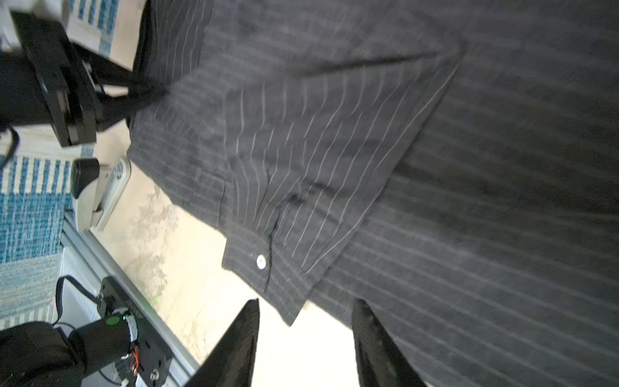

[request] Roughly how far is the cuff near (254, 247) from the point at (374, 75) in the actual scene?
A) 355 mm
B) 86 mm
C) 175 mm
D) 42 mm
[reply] C)
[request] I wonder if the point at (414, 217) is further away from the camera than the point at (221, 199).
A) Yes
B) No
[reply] B)
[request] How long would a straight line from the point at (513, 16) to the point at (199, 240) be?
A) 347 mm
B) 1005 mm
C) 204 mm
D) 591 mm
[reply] A)
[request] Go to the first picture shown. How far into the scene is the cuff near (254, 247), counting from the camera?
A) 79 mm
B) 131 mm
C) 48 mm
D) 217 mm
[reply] D)
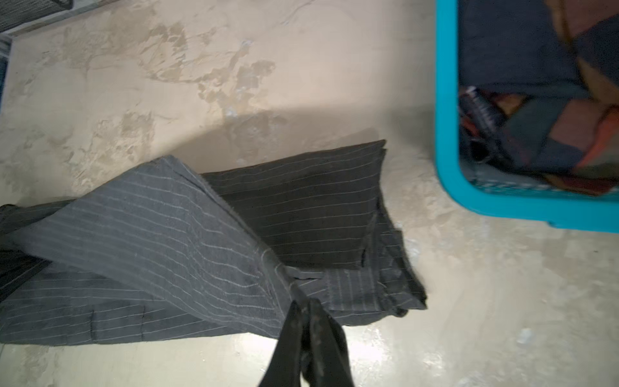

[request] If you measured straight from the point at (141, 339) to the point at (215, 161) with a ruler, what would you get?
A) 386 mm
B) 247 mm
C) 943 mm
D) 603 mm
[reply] B)
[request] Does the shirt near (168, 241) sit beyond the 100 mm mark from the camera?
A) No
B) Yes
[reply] B)
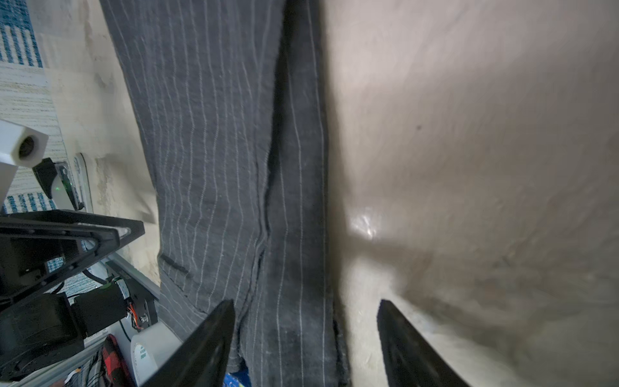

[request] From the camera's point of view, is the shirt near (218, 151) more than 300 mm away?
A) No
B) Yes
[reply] A)
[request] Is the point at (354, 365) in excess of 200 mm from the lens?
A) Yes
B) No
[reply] B)
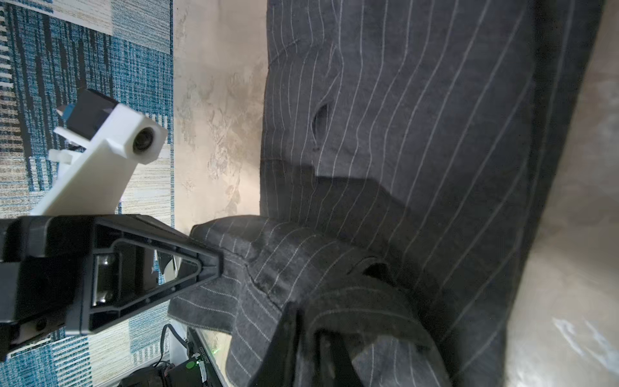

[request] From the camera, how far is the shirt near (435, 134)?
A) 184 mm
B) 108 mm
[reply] B)
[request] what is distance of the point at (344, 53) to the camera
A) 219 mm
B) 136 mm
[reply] B)
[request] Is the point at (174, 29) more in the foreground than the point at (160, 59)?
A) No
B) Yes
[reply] B)
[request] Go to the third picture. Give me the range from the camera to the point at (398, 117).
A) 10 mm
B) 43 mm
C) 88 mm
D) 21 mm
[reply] C)
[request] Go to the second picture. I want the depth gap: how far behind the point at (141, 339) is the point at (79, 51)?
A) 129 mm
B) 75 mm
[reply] A)
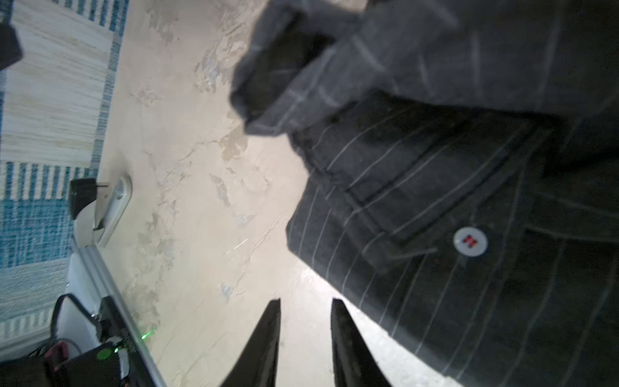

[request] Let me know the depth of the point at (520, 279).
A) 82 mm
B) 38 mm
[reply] A)
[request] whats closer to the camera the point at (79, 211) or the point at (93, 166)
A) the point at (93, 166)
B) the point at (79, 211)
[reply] B)
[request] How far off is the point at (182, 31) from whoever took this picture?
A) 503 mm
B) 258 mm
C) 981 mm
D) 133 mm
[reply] B)
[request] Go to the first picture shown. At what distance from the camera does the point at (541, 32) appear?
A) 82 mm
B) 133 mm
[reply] B)
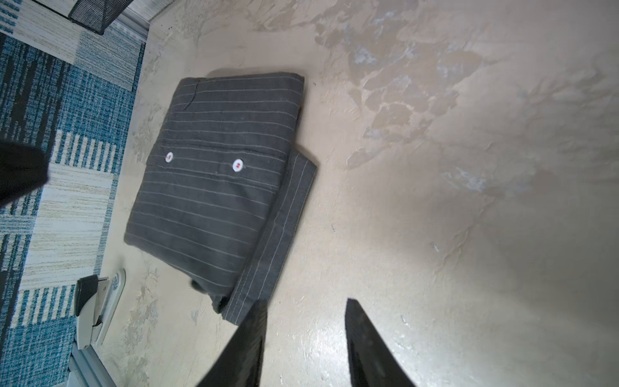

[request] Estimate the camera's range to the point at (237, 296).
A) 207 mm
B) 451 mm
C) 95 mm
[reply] A)
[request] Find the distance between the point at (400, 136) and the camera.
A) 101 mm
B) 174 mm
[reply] B)
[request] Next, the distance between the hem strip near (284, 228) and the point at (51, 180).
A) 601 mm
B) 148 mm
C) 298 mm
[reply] A)
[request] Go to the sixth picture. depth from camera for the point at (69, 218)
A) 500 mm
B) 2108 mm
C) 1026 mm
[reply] A)
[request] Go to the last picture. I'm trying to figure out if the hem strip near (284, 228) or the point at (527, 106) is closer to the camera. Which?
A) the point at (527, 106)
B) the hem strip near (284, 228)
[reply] A)
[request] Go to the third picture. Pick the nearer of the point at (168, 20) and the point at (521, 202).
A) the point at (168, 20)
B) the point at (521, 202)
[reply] B)
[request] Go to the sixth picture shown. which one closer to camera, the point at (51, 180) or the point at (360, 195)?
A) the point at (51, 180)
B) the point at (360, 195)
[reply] B)
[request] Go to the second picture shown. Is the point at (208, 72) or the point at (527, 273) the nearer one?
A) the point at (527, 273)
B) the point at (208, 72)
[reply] A)
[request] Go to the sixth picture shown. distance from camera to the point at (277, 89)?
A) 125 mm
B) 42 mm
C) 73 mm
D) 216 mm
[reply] D)
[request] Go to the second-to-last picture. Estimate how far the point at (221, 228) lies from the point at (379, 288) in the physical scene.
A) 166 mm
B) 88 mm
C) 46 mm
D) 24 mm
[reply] A)
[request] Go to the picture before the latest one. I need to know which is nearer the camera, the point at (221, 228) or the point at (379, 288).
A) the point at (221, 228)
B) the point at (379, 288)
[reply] B)
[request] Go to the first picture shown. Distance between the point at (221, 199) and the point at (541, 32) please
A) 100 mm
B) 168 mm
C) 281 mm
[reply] C)
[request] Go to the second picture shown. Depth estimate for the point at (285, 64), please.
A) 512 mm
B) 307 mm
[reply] B)
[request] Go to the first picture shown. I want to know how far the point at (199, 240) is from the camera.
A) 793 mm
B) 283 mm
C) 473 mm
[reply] B)
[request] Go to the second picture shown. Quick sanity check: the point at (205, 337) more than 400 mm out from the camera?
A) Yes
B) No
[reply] B)
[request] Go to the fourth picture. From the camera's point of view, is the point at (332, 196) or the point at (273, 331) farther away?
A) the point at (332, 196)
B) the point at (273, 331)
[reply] A)
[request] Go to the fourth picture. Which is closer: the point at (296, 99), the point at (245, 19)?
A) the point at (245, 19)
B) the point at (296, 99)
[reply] B)
